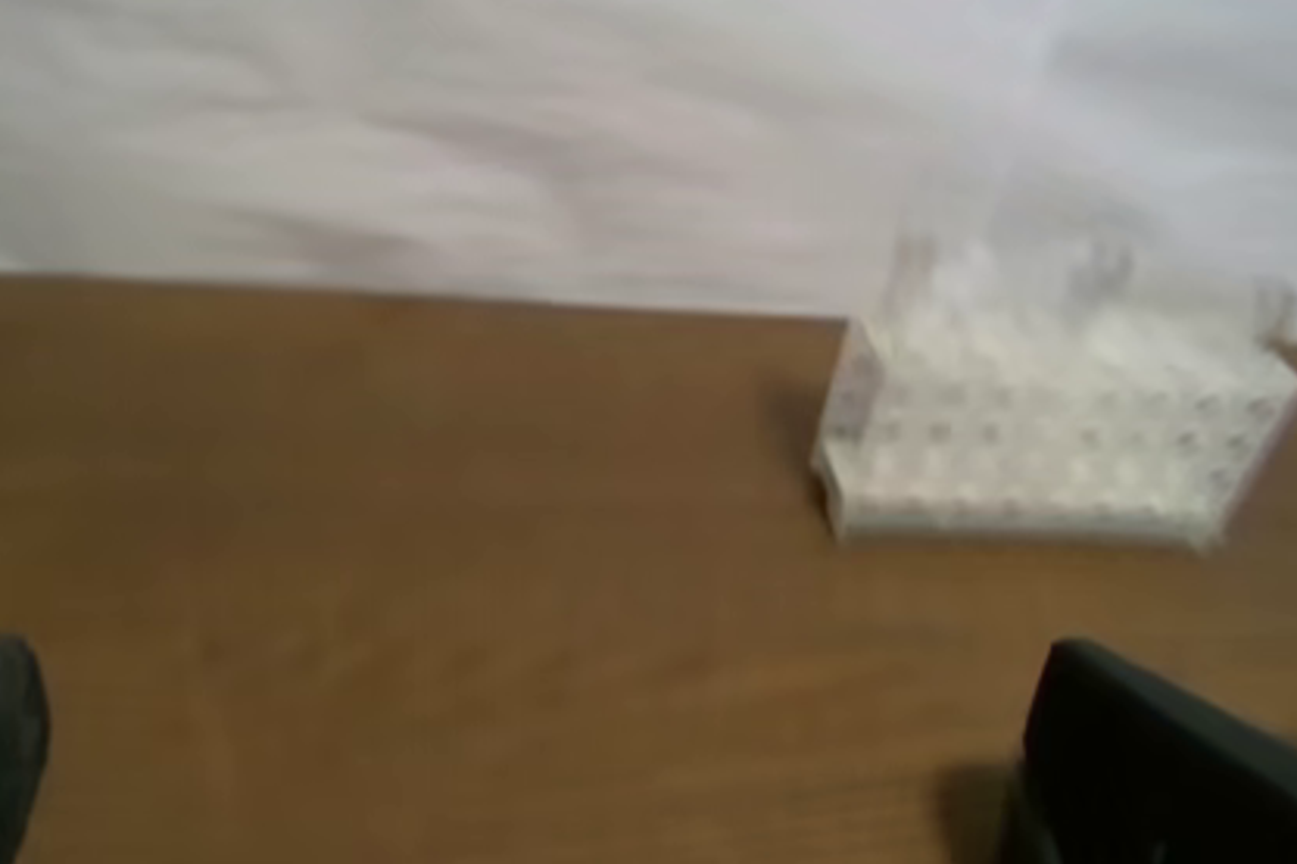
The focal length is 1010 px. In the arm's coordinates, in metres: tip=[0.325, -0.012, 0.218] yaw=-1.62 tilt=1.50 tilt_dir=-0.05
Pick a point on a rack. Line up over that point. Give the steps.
Rack: at (1061, 428)
Where the gripper would land: below the picture
Offset right in the picture ~ 0.228 m
Offset up in the picture ~ 0.293 m
Picture right, in the arm's axes = (cos(yaw), sin(yaw)) = (cos(-1.62), sin(-1.62)) = (-0.049, -0.999)
Picture up, in the arm's axes = (-sin(yaw), cos(yaw)) = (0.999, -0.049)
Move = offset right * picture right + offset up * picture up = 0.228 * (-0.049, -0.999) + 0.293 * (0.999, -0.049) = (0.282, -0.242) m
Target = tip + move = (0.325, -0.012) + (0.282, -0.242) = (0.607, -0.254) m
Distance to move = sqrt(0.282**2 + (-0.242)**2) = 0.372 m
Lined up already (within 0.02 m)? 0.372 >= 0.02, so no
